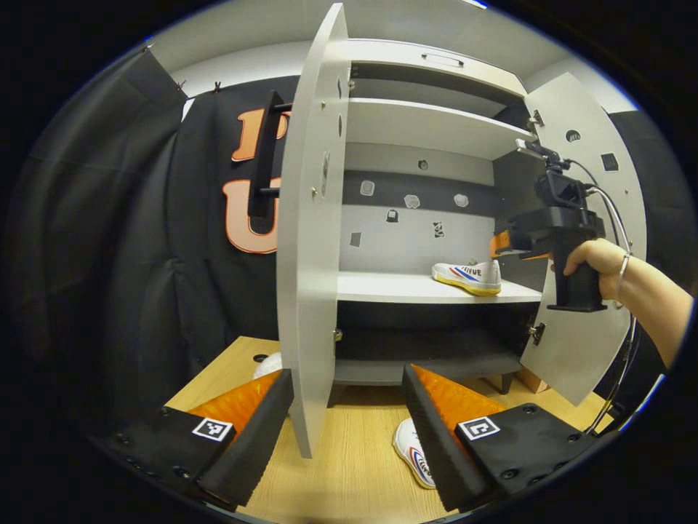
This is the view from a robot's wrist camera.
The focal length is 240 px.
What's the depth of the point at <433, 233> in this frame? [cm] A rough figure will do. Digits only. Answer: 62
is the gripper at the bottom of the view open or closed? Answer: it's open, with a wide gap between its two fingers.
Which would the camera see as farther away: the cabinet shelf at <391, 287> or the point at <350, 197>? Answer: point at <350, 197>
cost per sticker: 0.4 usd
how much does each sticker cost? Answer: 0.4 usd
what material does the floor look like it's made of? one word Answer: wood
Depth to the shoe at <468, 276>, please. [cm] A rough figure will do. Digits only. Answer: 41
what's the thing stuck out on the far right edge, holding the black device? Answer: a person's hand and arm
